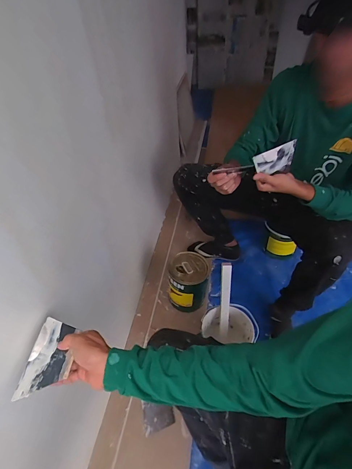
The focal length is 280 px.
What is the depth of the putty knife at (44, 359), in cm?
50.0
